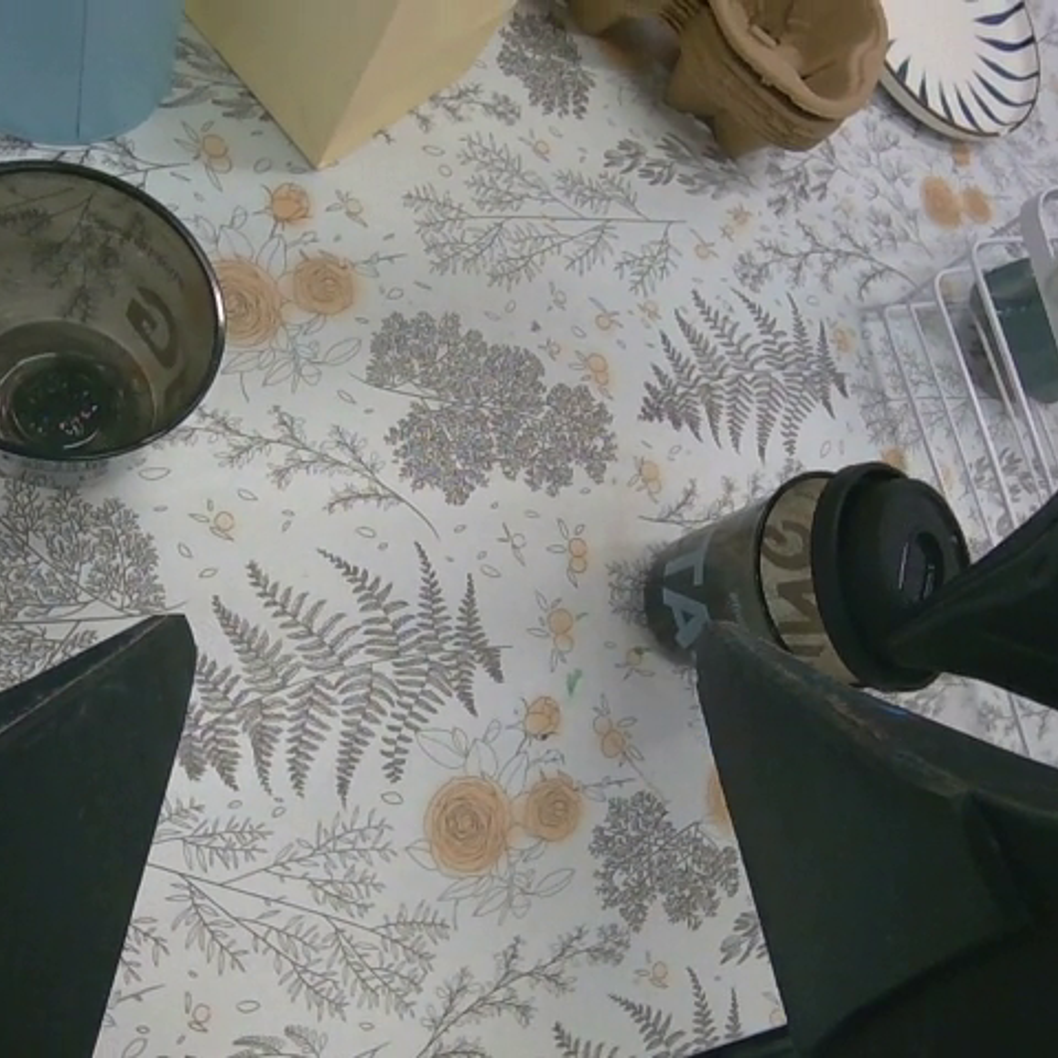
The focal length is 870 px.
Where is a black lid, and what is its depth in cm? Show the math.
Location: (887, 545)
Opposite edges: (890, 468), (890, 688)
Span in pixels = 688 - 468 = 220 px
Actual span ≈ 8.3 cm
Distance = focal length × actual span / span in pixels = 870 × 8.3 / 220 = 32.8 cm
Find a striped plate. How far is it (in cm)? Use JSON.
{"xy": [964, 60], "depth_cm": 61.4}
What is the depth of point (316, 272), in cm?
37.7
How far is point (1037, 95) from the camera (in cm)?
62.9
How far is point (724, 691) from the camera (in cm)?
13.5
